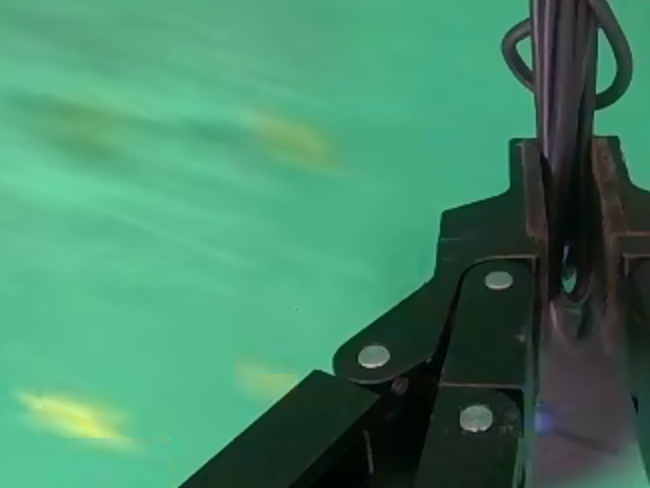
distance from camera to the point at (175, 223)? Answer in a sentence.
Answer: Looking through the camera, the point at (175, 223) is about 27.8 cm away.
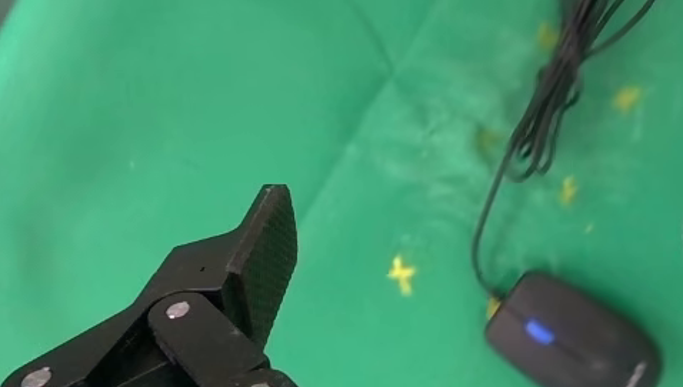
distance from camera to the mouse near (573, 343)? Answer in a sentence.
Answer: Looking through the camera, the mouse near (573, 343) is about 33.0 cm away.
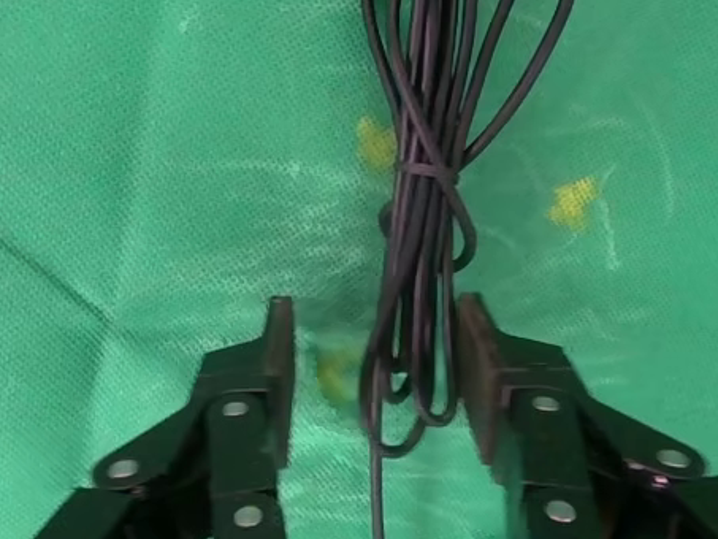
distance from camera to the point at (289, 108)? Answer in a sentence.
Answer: Looking through the camera, the point at (289, 108) is about 16.3 cm away.
